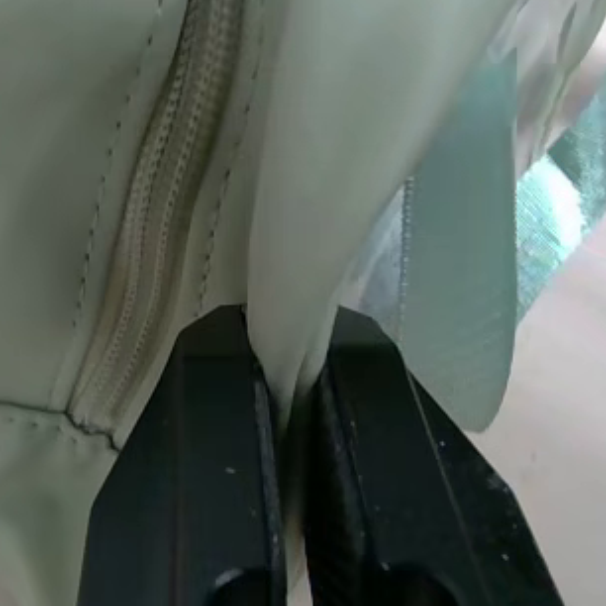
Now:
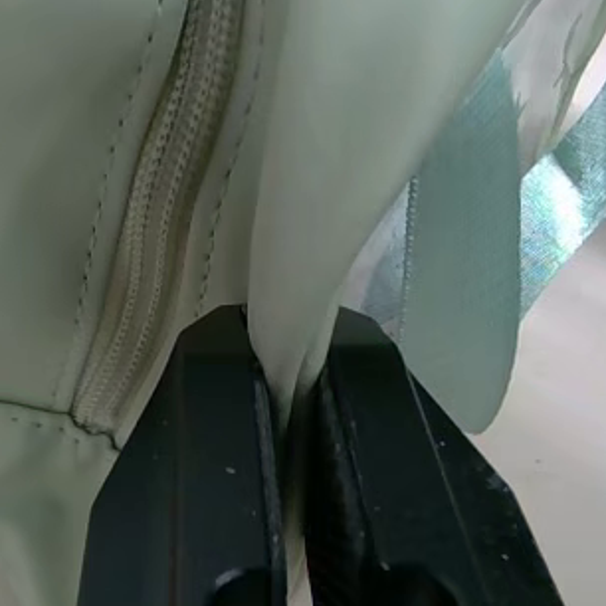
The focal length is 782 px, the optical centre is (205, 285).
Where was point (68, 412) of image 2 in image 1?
[65, 412]
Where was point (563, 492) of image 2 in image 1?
[561, 487]
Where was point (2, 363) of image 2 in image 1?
[2, 371]
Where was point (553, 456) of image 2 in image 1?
[551, 451]
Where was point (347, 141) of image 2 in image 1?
[354, 155]
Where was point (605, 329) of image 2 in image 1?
[602, 323]
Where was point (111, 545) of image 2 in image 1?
on the gripper
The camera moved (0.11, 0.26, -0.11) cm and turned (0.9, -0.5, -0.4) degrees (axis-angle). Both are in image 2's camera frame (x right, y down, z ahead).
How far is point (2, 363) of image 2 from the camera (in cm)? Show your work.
Same point in image 1: (2, 371)
Lens distortion: small
With the camera's turn undone = (2, 371) rotated by (-0.9, 0.5, 0.4) degrees = (8, 382)
Shift in y = 382 - 363 = 19 px
Pixels from centre = 382 - 285 = 97 px
Depth = (focal length * move down - pixels from centre * move ahead) / shift = (782 * 0.26 - 97 * (-0.11)) / 19 = (203.32 - (-10.67)) / 19 = 213.99 / 19 = 11.3 cm
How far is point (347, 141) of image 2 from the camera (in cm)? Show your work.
Same point in image 1: (354, 155)
Lens distortion: small
With the camera's turn undone = (354, 155) rotated by (-0.9, 0.5, 0.4) degrees = (362, 168)
Shift in y = 168 - 141 = 27 px
Pixels from centre = 168 - 285 = -117 px
Depth = (focal length * move down - pixels from centre * move ahead) / shift = (782 * 0.26 - (-117) * (-0.11)) / 27 = (203.32 - 12.87) / 27 = 190.45 / 27 = 7.1 cm
